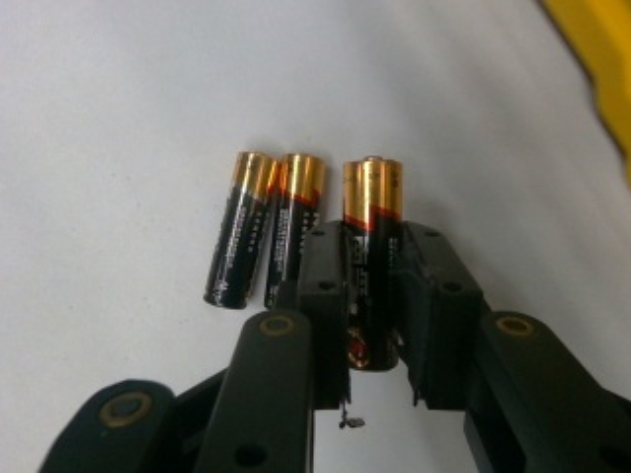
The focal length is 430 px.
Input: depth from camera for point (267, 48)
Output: 14.7 centimeters
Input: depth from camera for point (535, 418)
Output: 4.9 centimeters
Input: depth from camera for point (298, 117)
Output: 14.6 centimeters
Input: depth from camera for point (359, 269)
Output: 8.9 centimeters
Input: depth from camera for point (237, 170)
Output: 13.6 centimeters
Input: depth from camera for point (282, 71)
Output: 14.7 centimeters
